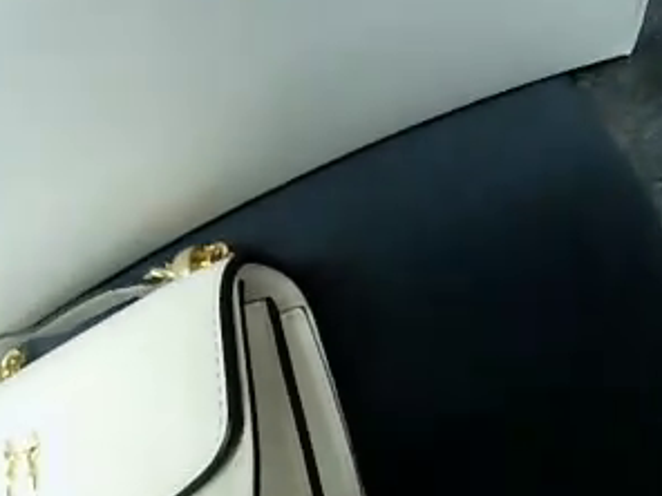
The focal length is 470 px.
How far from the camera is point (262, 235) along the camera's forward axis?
181 millimetres

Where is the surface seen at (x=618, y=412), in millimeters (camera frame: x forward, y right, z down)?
(118, 89, 42)

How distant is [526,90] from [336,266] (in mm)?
97

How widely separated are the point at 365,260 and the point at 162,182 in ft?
0.25

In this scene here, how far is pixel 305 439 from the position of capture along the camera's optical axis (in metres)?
0.14

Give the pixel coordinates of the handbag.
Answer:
(97,454)

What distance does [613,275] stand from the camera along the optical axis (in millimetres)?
130

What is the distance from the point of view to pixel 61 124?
11.6 centimetres

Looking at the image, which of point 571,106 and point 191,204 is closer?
point 571,106

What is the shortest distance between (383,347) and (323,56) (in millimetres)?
92

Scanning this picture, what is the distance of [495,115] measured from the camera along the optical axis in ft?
0.52

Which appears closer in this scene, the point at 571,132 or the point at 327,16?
the point at 327,16

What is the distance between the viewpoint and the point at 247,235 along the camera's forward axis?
0.605 feet

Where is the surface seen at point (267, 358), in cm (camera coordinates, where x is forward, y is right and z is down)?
(14.8, -2.0, 3.5)

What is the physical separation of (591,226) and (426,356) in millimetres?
70

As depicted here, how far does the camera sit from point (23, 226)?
5.89 inches

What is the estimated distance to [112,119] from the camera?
12.4 centimetres
